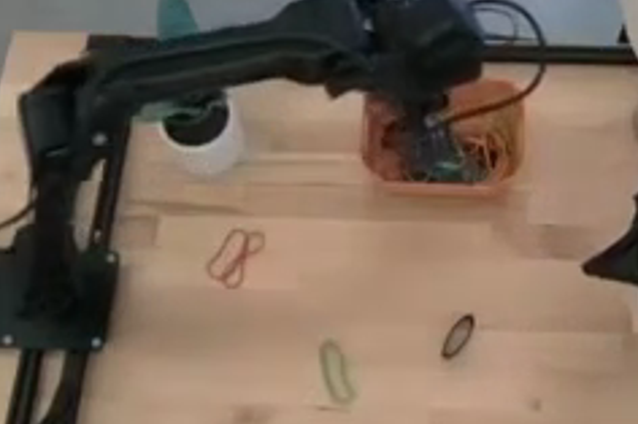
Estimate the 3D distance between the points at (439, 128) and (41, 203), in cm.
38.5
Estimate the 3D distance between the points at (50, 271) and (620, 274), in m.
0.593
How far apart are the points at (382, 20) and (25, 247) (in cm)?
45.6
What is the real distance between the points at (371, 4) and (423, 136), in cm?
15.9
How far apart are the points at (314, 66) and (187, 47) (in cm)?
10.4
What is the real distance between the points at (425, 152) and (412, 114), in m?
0.049
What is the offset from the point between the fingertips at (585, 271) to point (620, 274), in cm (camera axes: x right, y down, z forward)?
3.1, 0.0, -2.6
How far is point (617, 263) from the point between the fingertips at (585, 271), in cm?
4.4
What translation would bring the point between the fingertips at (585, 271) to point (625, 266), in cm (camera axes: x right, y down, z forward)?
3.3, -0.9, -4.2
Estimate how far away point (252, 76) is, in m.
0.730
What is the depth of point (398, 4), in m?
0.901
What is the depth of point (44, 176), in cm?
71.6
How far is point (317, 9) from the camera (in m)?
0.731
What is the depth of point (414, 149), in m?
0.887
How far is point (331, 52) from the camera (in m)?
0.718
